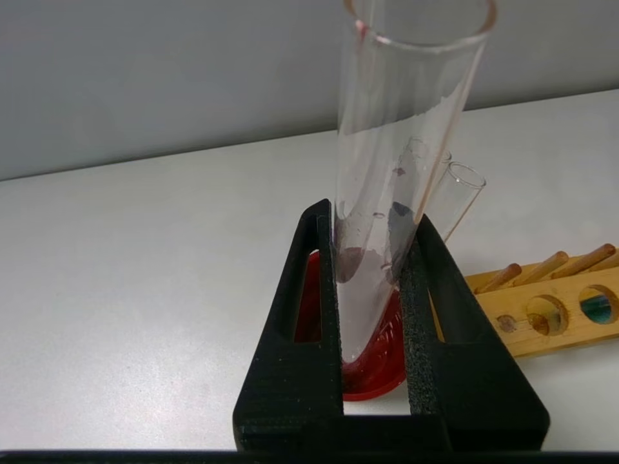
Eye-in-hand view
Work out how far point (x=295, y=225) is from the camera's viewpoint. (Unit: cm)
33.9
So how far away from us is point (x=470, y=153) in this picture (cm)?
35.7
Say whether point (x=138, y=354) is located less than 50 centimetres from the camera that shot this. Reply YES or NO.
YES.
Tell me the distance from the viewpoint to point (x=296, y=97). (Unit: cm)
34.2
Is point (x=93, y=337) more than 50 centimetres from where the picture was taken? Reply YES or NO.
NO.
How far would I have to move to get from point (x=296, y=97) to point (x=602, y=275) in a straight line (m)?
0.250
